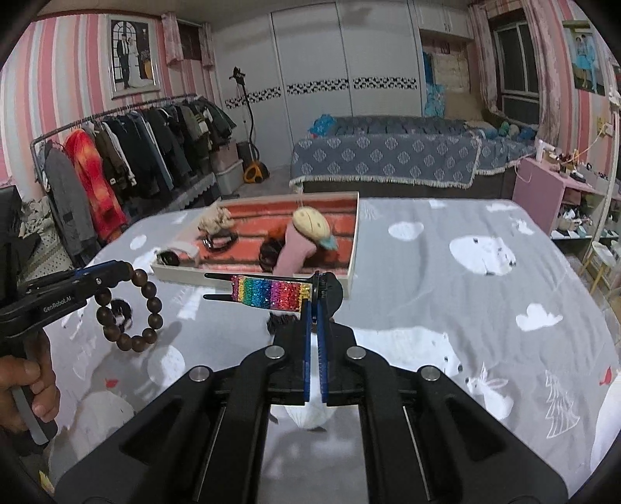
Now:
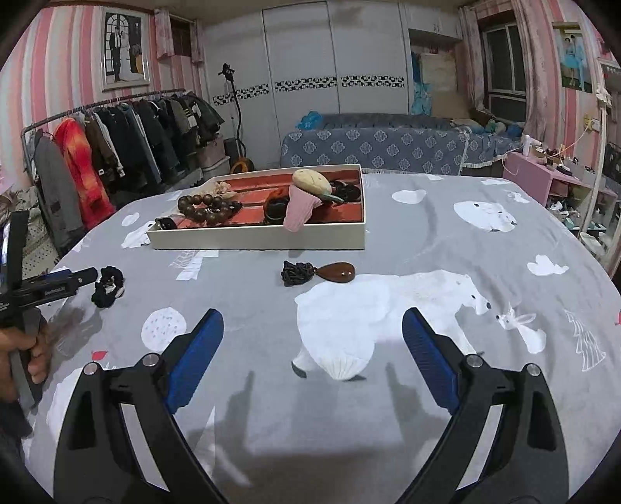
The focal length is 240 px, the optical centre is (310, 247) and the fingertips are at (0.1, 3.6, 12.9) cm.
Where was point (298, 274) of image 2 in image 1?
[282, 325]
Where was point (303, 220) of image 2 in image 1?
[293, 271]
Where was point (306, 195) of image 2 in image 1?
[301, 241]
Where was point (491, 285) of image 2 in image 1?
[467, 346]
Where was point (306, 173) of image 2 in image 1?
[306, 217]
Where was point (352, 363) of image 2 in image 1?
[318, 415]
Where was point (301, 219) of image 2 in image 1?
[291, 270]
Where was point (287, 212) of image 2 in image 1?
[278, 261]
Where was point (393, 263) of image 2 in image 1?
[376, 315]
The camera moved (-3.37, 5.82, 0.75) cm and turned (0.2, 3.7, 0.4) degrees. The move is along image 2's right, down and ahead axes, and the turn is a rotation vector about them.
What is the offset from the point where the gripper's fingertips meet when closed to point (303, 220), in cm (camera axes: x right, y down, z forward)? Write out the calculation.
Same point in image 1: (293, 271)
Lens distortion: small
With the camera's turn undone = (293, 271) rotated by (-0.2, -3.7, -0.4) degrees = (277, 272)
Parallax in y = 272 - 220 = 52 px
Pixels from centre = 272 - 247 = 25 px
Depth = (focal length * move down - pixels from centre * move ahead) / parallax = (240 * 5.82 - 25 * 0.75) / 52 = (1396.8 - 18.75) / 52 = 1378.05 / 52 = 26.5 cm
Right of the camera = (x - centre x) * depth / focal length = (303 - 310) * 26.5 / 240 = -0.8 cm
Down from the camera = (y - centre y) * depth / focal length = (220 - 247) * 26.5 / 240 = -3.0 cm
From the fingertips = (right, down, depth) - fingertips = (-0.8, -3.0, 26.5) - (0.1, 3.6, 12.9) = (-0.9, -6.6, 13.6) cm
Between the fingers? no
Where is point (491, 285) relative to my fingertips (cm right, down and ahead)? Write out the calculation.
Same point in image 1: (467, 346)
Lens distortion: too large to triangulate
Depth ~ 18.7 cm
Right of the camera ~ 18.0 cm
Down from the camera ~ 3.8 cm
From the fingertips = (right, down, depth) - fingertips = (18.0, 3.8, 18.7) - (0.1, 3.6, 12.9) = (17.9, 0.2, 5.8) cm
Between the fingers? no
